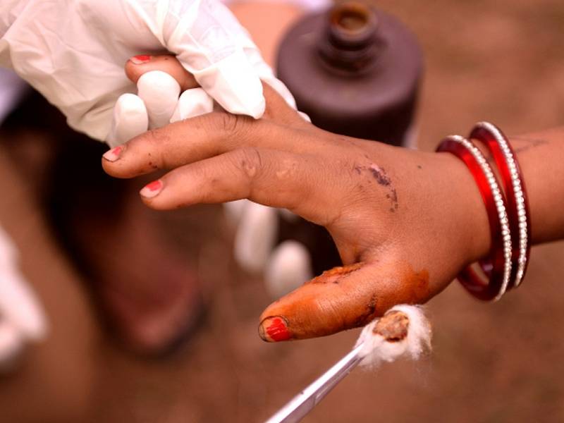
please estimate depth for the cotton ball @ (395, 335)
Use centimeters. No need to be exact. 30
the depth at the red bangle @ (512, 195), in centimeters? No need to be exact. 33
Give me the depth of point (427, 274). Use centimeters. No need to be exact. 32
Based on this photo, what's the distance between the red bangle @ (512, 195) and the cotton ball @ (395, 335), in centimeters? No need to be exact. 8
